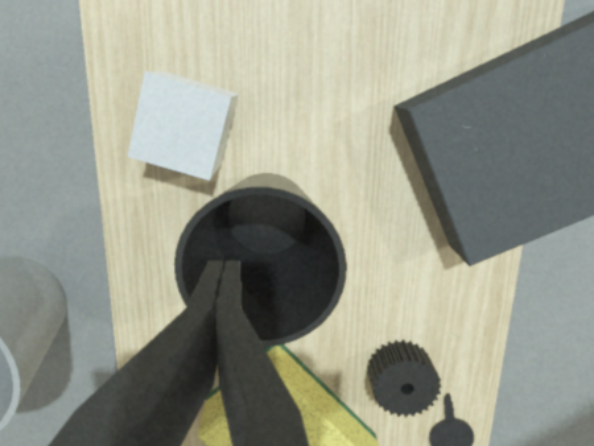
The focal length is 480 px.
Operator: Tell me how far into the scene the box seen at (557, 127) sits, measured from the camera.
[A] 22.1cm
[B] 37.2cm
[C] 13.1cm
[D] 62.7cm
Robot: [A] 22.1cm
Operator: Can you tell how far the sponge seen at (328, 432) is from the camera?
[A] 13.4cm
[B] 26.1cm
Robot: [B] 26.1cm
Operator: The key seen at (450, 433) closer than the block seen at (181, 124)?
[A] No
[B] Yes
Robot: [A] No
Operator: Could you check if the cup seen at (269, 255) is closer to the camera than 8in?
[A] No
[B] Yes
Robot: [A] No
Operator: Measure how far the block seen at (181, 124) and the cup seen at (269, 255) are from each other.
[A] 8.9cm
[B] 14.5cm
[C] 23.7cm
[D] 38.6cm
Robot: [A] 8.9cm
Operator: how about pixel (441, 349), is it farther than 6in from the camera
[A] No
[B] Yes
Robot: [B] Yes
